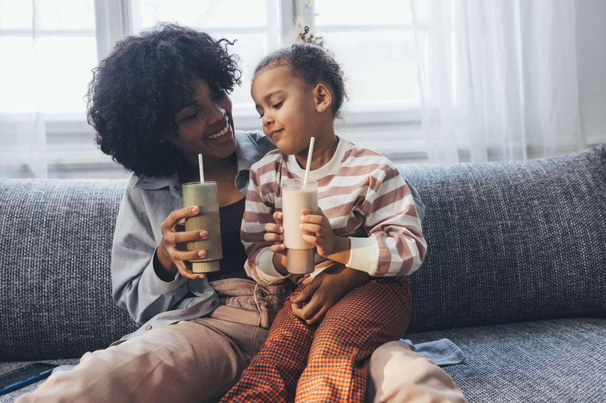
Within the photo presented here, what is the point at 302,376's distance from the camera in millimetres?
1124

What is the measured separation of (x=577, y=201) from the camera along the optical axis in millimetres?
1839

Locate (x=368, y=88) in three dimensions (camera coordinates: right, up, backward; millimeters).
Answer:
(299, 513, -2482)

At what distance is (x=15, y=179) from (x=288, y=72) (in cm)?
110

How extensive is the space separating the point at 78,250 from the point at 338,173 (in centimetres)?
89

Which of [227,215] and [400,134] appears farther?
[400,134]

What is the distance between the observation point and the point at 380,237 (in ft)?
4.17

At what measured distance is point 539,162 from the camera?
196 cm

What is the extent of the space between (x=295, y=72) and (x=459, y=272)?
0.85m

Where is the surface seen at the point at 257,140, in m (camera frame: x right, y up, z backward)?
(-0.14, 0.19, -1.74)

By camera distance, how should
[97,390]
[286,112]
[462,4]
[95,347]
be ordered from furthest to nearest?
1. [462,4]
2. [95,347]
3. [286,112]
4. [97,390]

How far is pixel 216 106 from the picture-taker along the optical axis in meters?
1.52

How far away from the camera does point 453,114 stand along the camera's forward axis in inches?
96.3

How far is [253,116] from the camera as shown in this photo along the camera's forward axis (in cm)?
242

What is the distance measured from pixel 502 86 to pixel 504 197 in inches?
28.4

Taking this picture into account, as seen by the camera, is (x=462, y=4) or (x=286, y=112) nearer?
(x=286, y=112)

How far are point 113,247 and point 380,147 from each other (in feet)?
4.36

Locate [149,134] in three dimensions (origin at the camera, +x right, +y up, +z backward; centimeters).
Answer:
(-43, 19, -154)

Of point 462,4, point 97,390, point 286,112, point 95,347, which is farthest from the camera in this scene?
point 462,4

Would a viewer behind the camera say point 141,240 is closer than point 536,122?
Yes

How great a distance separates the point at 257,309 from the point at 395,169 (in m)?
0.52

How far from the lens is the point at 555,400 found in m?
1.29

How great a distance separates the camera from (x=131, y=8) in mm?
2293
